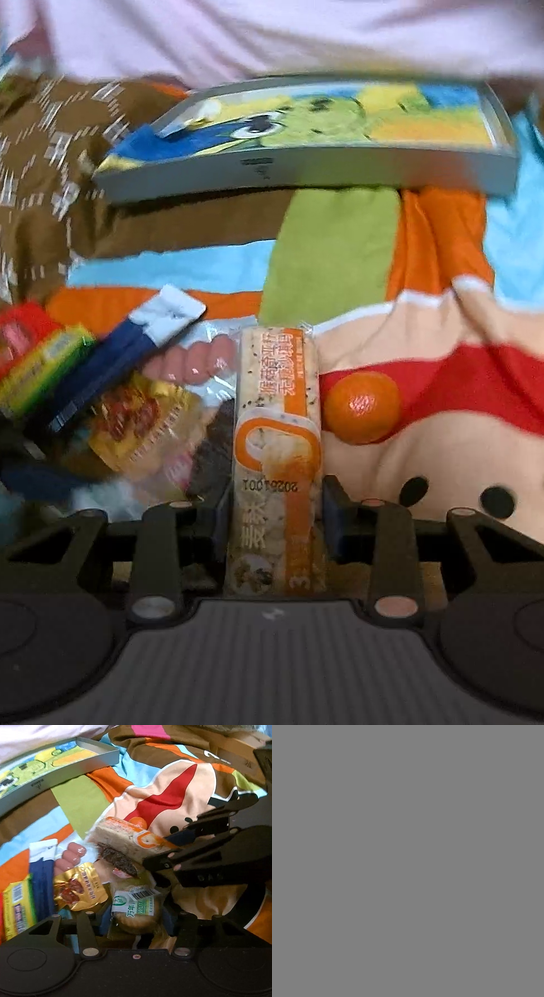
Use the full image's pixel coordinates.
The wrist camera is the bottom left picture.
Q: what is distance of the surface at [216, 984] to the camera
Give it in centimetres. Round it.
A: About 4 cm
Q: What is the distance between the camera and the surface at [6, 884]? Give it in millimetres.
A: About 160 mm
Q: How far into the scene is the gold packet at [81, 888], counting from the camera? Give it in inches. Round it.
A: About 7 in
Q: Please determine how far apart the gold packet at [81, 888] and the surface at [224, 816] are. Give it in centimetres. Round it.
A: About 18 cm
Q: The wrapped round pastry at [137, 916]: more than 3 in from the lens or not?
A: Yes
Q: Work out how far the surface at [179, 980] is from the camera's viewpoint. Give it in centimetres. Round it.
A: About 4 cm
